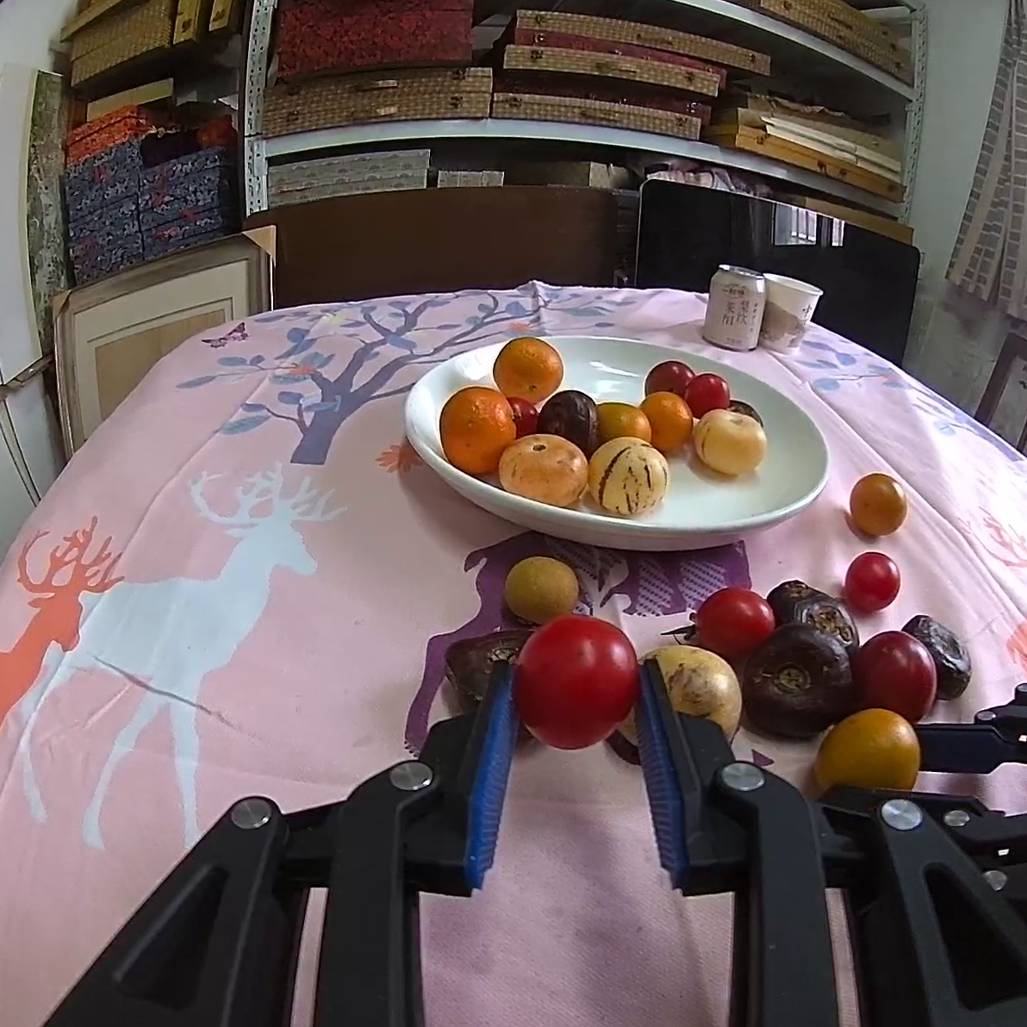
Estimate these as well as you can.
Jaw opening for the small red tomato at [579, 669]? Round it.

Looks like 3 cm.

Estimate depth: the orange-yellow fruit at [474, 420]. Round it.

It's roughly 25 cm from the lens.

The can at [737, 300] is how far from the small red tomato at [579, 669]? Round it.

52 cm or so.

